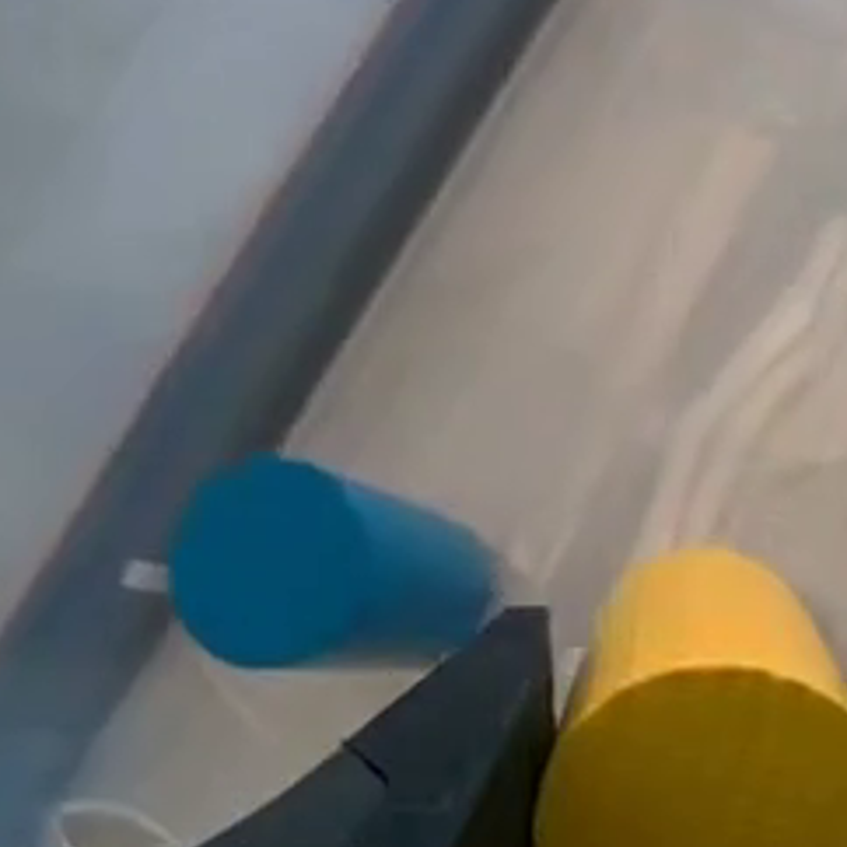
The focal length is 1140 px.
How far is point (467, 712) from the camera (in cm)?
8.2
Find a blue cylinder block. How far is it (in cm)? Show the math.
Position in the image: (309, 558)
Opposite edges: (334, 474), (334, 666)
Span in pixels = 666 - 474 = 192 px
Actual span ≈ 2.7 cm
Distance = focal length · actual span / span in pixels = 1140 · 2.7 / 192 = 16.0 cm
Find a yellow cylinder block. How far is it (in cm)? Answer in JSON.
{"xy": [726, 789], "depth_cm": 8.1}
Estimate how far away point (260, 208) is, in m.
0.212
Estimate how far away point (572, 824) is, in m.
0.082
